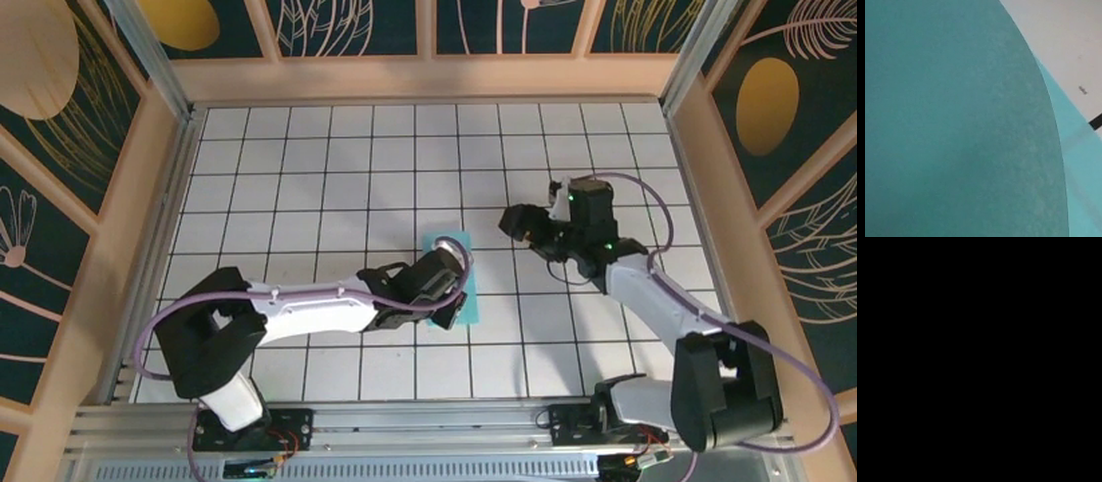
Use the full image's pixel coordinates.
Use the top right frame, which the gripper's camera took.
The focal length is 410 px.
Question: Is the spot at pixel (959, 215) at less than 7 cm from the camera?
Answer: No

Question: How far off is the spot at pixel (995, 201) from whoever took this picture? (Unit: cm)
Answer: About 14.3 cm.

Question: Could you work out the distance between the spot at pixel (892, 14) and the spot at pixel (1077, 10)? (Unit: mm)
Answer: It comes to 69 mm.

